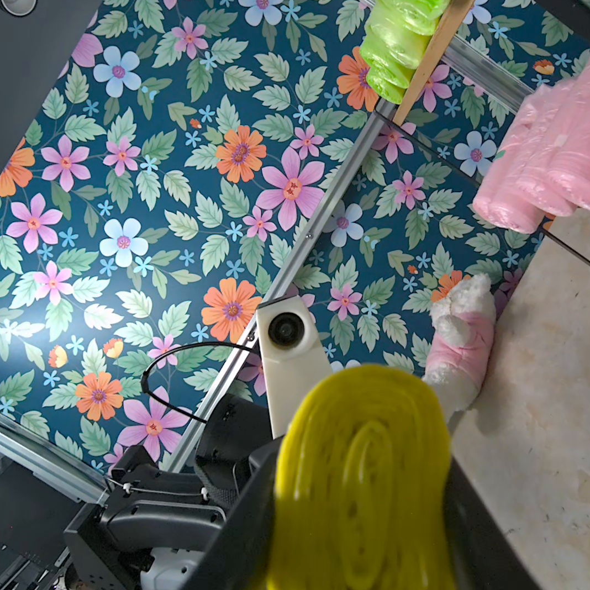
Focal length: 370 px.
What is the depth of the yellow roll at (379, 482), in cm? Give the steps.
Physical size ~ 3.5 cm
Edges: (275, 482), (445, 482)
Apparent size = 445 - 275 = 170 px
Distance from the camera = focal length * physical size / apparent size = 370 * 3.5 / 170 = 7.6 cm
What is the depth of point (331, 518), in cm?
7.1
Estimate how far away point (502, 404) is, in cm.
55.3
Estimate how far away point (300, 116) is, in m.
0.708
